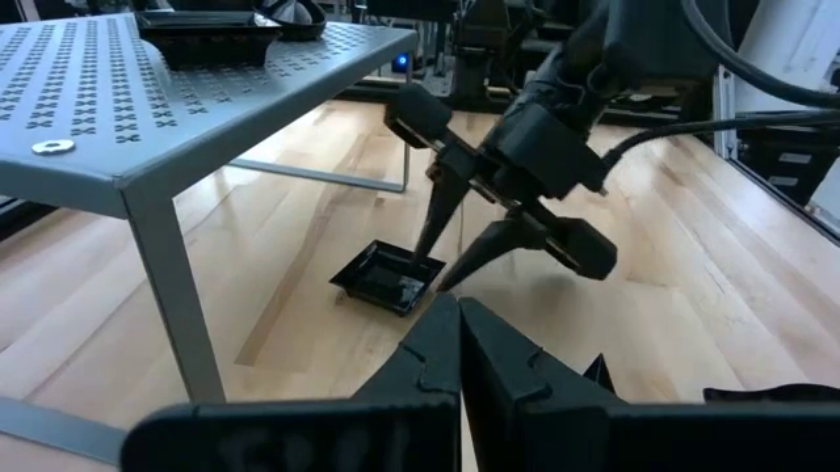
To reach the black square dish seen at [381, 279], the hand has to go left.
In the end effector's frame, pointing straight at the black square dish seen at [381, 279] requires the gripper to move down.
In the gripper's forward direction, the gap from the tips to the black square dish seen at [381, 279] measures 21.4 centimetres.
